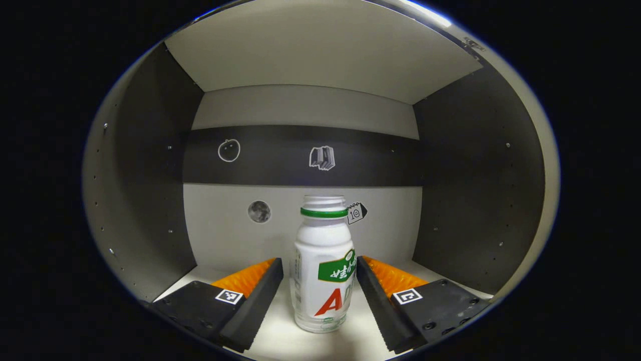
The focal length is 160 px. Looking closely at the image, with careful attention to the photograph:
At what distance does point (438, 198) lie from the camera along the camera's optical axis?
25.0cm

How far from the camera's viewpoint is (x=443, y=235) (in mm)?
223

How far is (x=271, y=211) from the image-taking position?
249 mm

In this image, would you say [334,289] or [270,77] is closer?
[334,289]

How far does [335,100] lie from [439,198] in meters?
0.30

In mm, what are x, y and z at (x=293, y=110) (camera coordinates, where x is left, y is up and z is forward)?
(46, 147, 256)

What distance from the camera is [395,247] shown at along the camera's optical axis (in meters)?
0.29

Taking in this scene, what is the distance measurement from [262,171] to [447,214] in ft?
1.13

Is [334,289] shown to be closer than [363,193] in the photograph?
Yes

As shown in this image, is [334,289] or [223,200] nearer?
[334,289]

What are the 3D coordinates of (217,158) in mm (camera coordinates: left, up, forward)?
(176, 49, 233)

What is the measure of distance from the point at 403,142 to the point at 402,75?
0.521 feet

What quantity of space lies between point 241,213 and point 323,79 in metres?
0.32

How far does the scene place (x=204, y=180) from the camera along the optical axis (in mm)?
229

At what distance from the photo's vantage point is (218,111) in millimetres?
232

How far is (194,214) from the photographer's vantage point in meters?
0.22

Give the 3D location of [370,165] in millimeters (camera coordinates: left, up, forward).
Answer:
(-94, 37, 278)

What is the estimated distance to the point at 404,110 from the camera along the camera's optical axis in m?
0.30

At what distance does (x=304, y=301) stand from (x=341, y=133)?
10.94 inches

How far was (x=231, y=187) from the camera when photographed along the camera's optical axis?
238 millimetres

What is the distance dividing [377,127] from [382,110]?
5.5cm
